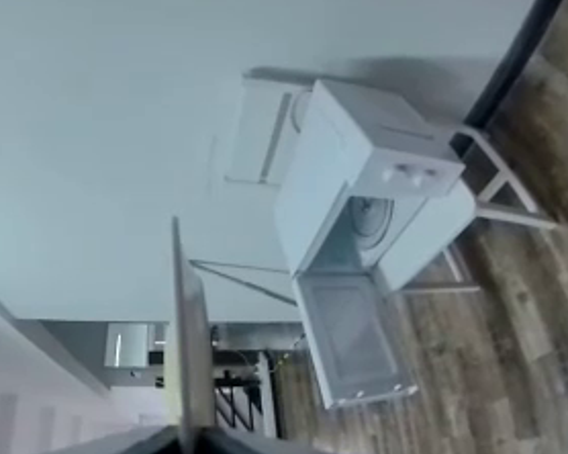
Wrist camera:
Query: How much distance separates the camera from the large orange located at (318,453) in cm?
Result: No large orange in view, so I can't say.
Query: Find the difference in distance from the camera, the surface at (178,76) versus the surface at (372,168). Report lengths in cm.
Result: about 14.2 cm
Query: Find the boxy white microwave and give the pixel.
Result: (356,205)
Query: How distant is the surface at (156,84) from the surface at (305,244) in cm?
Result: about 55.9 cm
